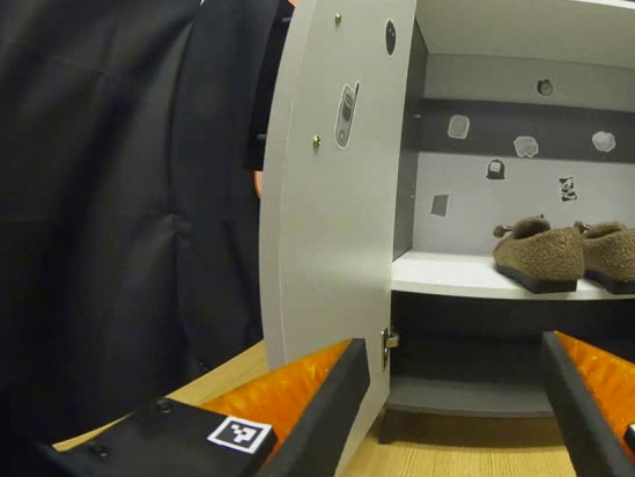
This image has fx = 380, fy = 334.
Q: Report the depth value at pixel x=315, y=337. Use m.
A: 0.274 metres
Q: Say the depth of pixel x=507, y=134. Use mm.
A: 612 millimetres
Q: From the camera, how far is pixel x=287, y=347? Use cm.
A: 23.3 centimetres
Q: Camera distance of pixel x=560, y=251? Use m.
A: 0.360 metres
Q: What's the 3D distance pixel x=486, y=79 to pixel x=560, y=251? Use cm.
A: 45.3 centimetres
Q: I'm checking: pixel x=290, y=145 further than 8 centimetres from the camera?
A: yes
